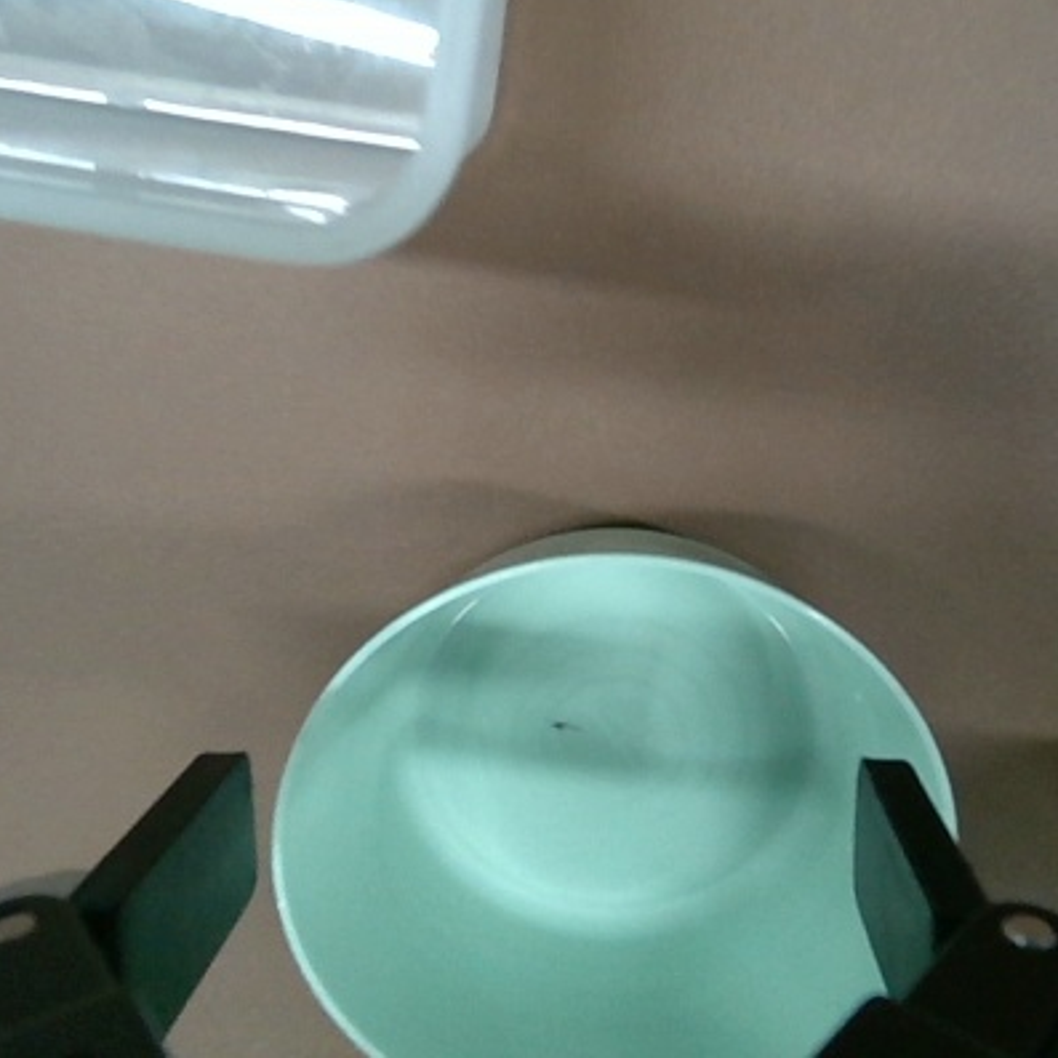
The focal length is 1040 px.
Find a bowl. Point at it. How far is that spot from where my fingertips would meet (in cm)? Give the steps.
Where the fingertips would meet: at (553, 820), depth: about 16.4 cm
Bowl: at (566, 816), depth: about 22.5 cm
Ahead = object depth - fingertip depth = 22.5 - 16.4 = 6.1 cm
Right of the fingertips: about -0.1 cm
Down from the fingertips: about 2.2 cm
Total distance = sqrt(ahead^2 + right^2 + down^2) = sqrt(6.1^2 + (-0.1)^2 + 2.2^2) = 6.5 cm
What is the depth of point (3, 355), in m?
0.199
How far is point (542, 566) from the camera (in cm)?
16.9
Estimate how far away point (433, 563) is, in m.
0.211
